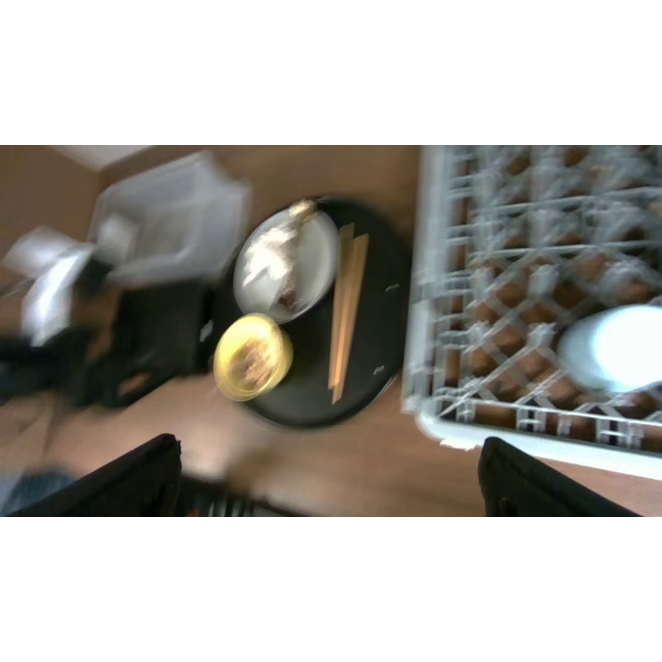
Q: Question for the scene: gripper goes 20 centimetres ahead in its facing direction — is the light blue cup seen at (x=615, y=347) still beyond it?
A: no
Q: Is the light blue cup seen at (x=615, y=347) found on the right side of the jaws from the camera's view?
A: yes
